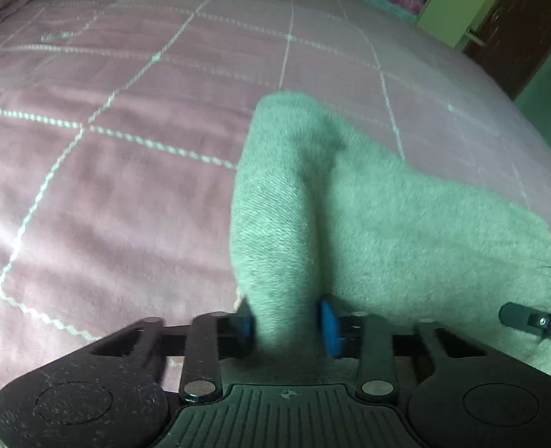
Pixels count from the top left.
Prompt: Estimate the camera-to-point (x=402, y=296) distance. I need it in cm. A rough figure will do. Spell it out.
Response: seventeen centimetres

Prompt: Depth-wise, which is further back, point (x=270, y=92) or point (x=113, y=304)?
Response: point (x=270, y=92)

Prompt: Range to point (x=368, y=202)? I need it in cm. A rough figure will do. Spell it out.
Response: twenty-one centimetres

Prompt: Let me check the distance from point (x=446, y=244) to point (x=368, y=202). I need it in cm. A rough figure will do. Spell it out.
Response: seven centimetres

